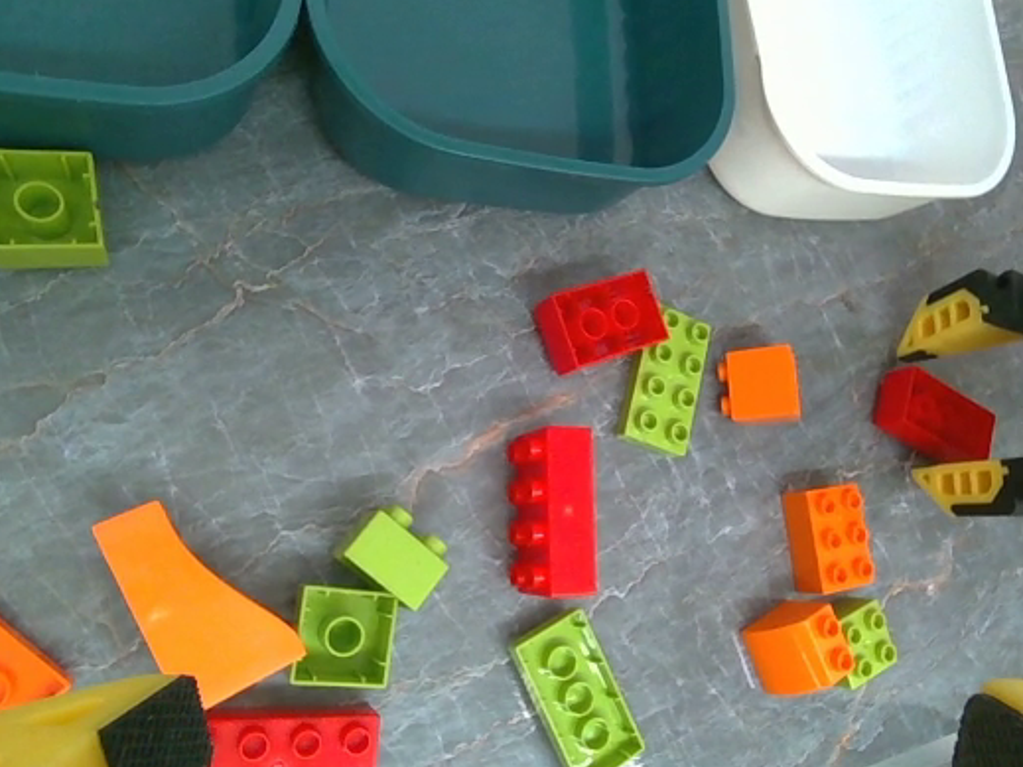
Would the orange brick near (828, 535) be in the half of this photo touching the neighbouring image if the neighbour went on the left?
No
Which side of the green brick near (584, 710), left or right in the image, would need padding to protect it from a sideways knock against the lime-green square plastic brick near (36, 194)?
Left
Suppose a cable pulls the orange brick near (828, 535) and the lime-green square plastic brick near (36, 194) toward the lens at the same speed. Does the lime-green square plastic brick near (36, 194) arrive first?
Yes
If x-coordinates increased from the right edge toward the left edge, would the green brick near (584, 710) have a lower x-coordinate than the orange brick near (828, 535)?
No
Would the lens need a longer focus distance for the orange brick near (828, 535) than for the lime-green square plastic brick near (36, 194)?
Yes
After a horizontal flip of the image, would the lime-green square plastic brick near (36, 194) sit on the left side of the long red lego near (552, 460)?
No
